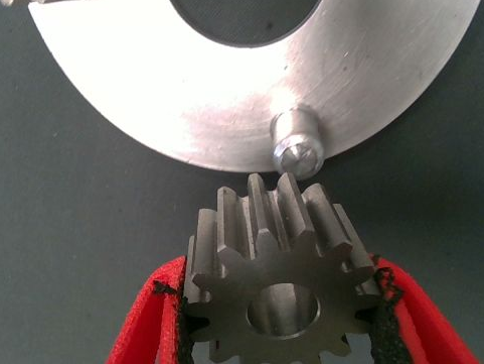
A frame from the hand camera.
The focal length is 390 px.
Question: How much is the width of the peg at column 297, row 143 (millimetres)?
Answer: Roughly 15 mm.

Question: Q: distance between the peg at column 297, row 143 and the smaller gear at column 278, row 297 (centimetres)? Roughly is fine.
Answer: Roughly 4 cm.

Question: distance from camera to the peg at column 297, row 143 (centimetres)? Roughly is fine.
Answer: It's about 11 cm away.

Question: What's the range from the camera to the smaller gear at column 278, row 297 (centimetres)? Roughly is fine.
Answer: Somewhere near 9 cm.

